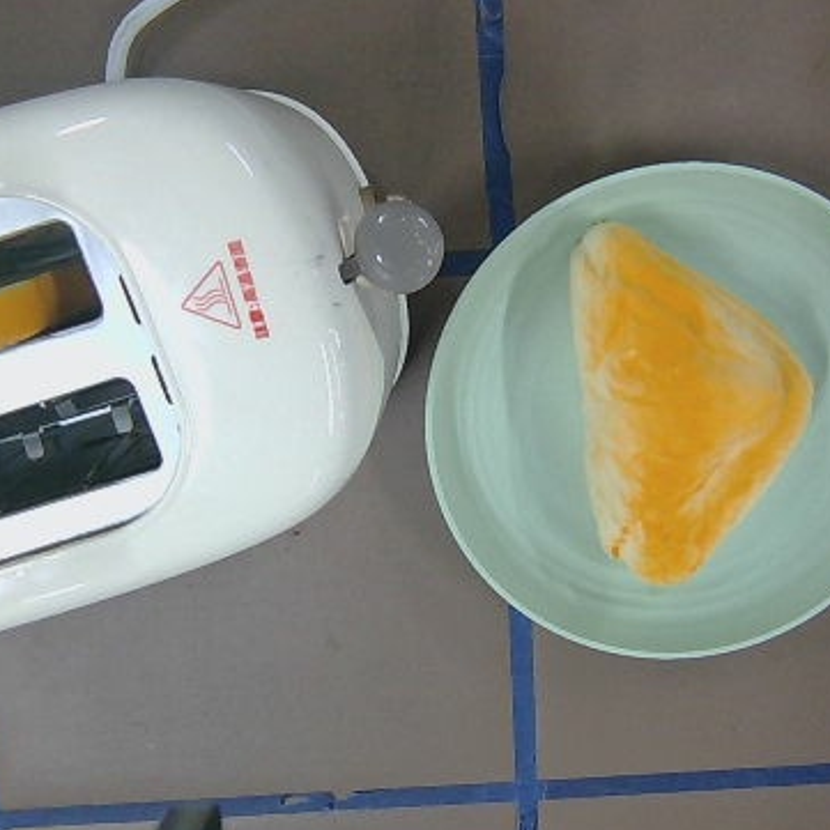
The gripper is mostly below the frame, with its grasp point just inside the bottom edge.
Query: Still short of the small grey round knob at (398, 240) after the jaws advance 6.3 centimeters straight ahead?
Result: yes
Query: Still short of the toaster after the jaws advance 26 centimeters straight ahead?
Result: no
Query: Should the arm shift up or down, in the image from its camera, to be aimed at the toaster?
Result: up
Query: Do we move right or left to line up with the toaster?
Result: left
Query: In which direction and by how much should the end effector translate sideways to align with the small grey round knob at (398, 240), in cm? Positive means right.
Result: -2.9
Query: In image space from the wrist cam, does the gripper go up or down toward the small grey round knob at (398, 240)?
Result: up
